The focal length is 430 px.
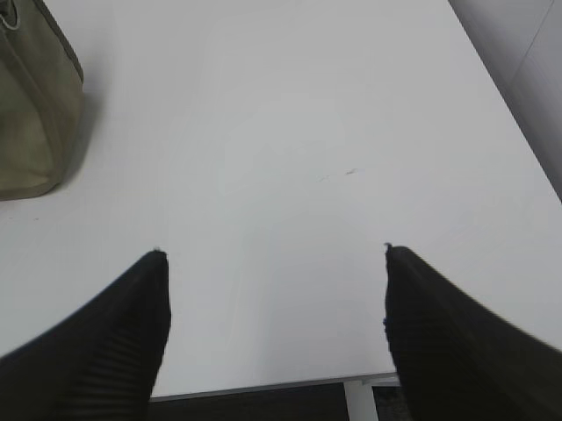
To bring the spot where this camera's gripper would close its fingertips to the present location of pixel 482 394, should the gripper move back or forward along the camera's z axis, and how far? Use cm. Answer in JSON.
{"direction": "back", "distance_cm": 5.1}

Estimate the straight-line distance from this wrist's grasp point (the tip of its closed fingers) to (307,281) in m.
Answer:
0.205

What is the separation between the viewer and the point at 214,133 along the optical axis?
16.11 inches

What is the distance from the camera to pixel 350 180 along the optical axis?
36.9 centimetres

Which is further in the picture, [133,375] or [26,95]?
[26,95]

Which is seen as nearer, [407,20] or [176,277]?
[176,277]

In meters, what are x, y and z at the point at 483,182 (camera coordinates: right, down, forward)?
(0.166, -0.010, 0.359)

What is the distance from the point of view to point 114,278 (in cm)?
33.4

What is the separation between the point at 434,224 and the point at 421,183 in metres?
0.040

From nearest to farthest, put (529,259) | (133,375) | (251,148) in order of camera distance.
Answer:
1. (133,375)
2. (529,259)
3. (251,148)

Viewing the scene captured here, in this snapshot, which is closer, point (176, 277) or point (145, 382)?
point (145, 382)

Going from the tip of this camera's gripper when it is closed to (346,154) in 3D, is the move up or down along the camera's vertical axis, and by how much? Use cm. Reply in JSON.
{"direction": "up", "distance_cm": 6.1}

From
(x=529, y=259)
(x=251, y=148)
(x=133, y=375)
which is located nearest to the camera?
(x=133, y=375)

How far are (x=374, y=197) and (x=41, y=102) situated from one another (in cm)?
28.3

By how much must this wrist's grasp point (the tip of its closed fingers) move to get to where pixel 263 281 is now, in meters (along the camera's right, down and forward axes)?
(-0.013, 0.040, 0.202)

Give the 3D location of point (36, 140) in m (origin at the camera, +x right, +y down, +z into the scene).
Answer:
(-0.207, -0.045, 0.366)

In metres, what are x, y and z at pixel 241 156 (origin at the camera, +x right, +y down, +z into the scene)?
(-0.038, -0.035, 0.392)

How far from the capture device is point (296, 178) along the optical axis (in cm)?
37.4

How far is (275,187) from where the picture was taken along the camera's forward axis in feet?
1.215

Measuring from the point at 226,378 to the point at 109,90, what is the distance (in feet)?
1.042

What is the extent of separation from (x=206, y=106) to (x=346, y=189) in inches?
6.59

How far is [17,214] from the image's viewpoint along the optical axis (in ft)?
1.223

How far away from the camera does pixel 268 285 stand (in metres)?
0.321

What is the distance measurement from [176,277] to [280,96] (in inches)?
8.12

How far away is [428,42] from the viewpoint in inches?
18.22

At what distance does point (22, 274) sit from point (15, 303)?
2.3cm

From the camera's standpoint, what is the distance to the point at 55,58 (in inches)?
14.60
